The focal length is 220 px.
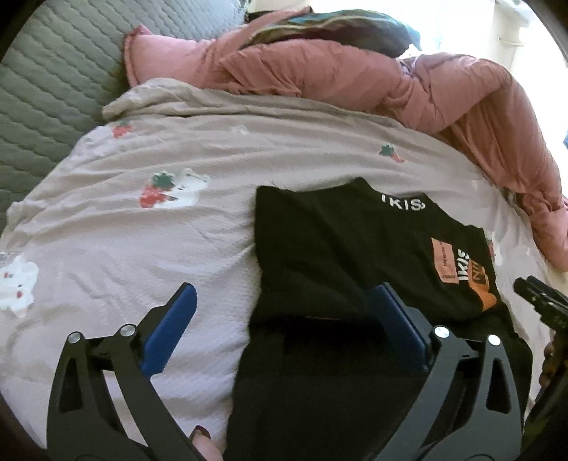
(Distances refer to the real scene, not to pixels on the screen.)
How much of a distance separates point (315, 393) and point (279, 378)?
0.096 ft

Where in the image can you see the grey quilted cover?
(46, 89)

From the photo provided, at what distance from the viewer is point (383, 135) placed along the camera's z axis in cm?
44.3

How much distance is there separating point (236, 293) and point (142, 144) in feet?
1.039

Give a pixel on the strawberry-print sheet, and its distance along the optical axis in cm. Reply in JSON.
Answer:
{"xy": [178, 149], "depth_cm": 30.8}

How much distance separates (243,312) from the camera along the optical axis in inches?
6.95

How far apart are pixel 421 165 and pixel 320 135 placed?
0.784ft

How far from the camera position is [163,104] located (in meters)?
0.387

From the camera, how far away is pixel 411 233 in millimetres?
260

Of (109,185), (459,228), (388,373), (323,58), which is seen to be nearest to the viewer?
(388,373)

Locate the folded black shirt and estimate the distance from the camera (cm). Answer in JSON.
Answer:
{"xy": [337, 241], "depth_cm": 21.7}

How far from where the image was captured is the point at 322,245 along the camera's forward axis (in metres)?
0.214

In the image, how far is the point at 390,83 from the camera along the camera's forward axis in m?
0.405

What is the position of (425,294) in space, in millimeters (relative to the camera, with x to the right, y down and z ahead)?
(146, 69, 182)

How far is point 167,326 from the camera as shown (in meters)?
0.076

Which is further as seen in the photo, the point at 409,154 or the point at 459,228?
the point at 409,154

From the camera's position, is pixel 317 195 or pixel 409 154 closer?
pixel 317 195

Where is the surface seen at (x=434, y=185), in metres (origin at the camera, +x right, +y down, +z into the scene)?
(0.298, -0.080, 0.354)

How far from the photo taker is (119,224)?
0.692 feet

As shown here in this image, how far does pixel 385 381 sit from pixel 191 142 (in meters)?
0.406
